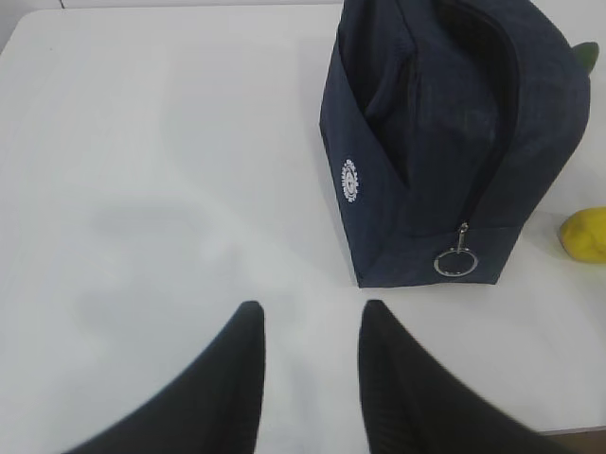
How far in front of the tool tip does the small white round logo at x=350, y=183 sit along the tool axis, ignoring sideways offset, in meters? That'd be 0.243 meters.
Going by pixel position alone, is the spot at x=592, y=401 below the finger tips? Yes.
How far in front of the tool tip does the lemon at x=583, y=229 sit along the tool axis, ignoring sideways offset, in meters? That'd be 0.255 meters.
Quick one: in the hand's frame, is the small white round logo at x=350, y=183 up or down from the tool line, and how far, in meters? The gripper should go 0.036 meters down.
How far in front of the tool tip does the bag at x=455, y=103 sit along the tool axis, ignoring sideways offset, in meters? That'd be 0.161 meters.
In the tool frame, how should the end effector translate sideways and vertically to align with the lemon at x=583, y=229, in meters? You'd move 0.226 meters right and 0.079 meters down.
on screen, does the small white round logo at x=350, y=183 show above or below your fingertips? In the picture, the small white round logo at x=350, y=183 is above the fingertips.
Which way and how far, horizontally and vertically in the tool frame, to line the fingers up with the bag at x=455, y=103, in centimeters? You'd move 8.1 centimeters right and 3.6 centimeters up.
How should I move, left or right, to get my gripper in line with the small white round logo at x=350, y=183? Right.
